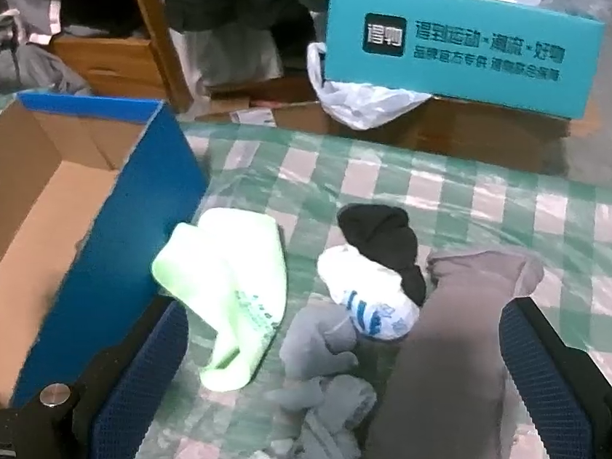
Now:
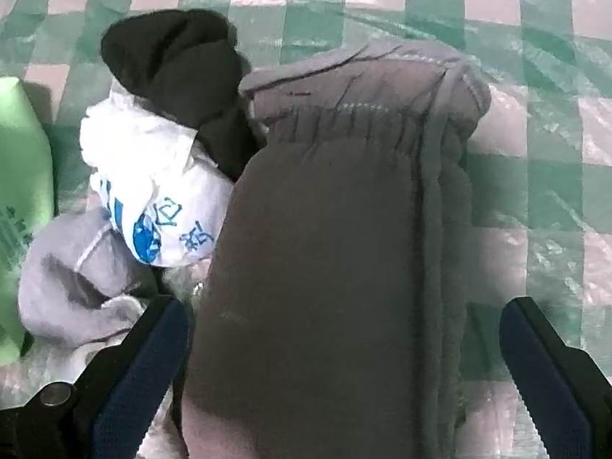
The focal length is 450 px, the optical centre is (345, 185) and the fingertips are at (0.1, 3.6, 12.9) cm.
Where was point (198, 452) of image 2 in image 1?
[373, 444]
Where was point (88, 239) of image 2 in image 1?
[340, 318]
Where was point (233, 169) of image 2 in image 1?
[414, 296]
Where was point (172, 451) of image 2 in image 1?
[355, 441]
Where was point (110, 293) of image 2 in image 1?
[344, 349]
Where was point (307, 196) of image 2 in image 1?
[461, 311]
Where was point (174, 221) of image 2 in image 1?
[390, 316]
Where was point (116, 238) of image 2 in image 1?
[352, 321]
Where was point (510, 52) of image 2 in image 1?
[556, 249]
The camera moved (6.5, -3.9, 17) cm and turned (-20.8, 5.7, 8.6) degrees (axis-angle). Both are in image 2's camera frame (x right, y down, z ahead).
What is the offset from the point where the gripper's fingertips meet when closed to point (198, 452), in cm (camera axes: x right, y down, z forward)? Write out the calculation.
In image 1: (373, 444)
Lens distortion: significant, but it mostly cancels in the depth
Without the rotation = (373, 444) rotated by (20.8, -5.7, -8.6) degrees = (349, 254)
Disparity in y = 254 - 452 = -198 px
Pixels from centre = 254 - 185 = 69 px
Depth = (focal length × move down - pixels from centre × move ahead) / disparity = (450 × (-3.9) - 69 × 17) / (-198) = (-1755 - 1173) / (-198) = -2928 / (-198) = 14.8 cm
Right of the camera ≈ -5.8 cm
Down from the camera ≈ 10.5 cm
From the fingertips = (right, down, depth) - fingertips = (-5.8, 10.5, 14.8) - (0.1, 3.6, 12.9) = (-5.9, 6.9, 1.9) cm
Between the fingers? no
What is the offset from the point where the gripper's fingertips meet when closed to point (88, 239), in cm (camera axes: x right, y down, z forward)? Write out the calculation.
In image 1: (340, 318)
Lens distortion: too large to triangulate
Depth by eye ≈ 14.4 cm
Right of the camera ≈ -9.4 cm
Down from the camera ≈ 2.0 cm
From the fingertips = (right, down, depth) - fingertips = (-9.4, 2.0, 14.4) - (0.1, 3.6, 12.9) = (-9.5, -1.6, 1.5) cm
Between the fingers? no
